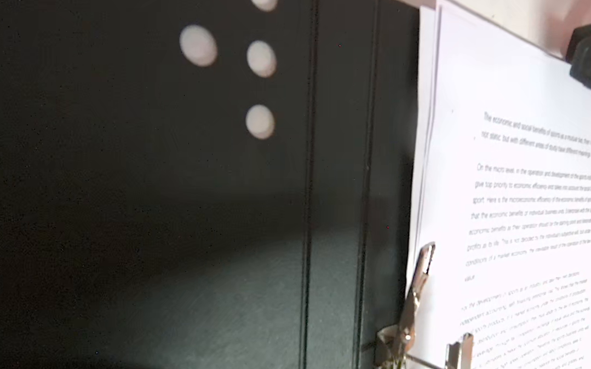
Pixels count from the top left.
depth to the spot at [12, 260]: 8.2 centimeters
viewer distance to the spot at [29, 196]: 8.3 centimeters
the spot at [203, 155]–the spot at [12, 260] distance: 4.0 centimeters
